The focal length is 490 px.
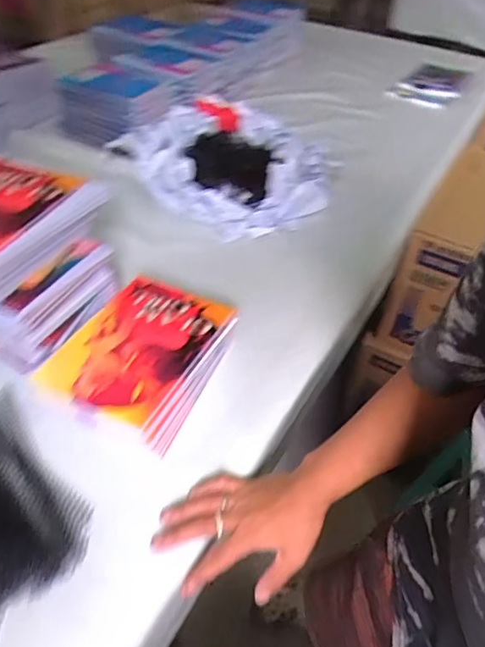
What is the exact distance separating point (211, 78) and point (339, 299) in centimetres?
68.8

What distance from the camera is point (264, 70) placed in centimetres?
126.2

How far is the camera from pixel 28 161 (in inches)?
39.14

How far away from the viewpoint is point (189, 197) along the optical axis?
79.9 cm

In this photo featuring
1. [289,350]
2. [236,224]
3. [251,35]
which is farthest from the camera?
[251,35]

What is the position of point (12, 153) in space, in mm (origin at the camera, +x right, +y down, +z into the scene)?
(-470, -347, 997)

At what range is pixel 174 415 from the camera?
0.51 m

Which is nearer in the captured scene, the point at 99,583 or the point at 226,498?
the point at 99,583

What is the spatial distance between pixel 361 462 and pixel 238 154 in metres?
0.62

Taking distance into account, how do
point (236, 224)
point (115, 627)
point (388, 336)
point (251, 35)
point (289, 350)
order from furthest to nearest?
point (251, 35) > point (388, 336) > point (236, 224) > point (289, 350) > point (115, 627)

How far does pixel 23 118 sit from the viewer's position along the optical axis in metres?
1.03

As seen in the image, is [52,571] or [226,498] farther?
[226,498]

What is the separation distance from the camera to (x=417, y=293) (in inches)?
38.51

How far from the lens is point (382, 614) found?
0.49 metres

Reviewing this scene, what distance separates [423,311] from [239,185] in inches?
17.73

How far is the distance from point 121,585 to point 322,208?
0.66 m

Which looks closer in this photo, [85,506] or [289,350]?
[85,506]

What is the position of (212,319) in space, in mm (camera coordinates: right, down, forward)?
(-35, -4, 576)

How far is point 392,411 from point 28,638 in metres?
0.35

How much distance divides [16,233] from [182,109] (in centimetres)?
55.4

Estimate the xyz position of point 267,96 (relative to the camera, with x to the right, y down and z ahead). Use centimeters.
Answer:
(6.4, -57.6, 124.1)

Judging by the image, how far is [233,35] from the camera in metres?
1.24

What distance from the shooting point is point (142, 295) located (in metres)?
0.60
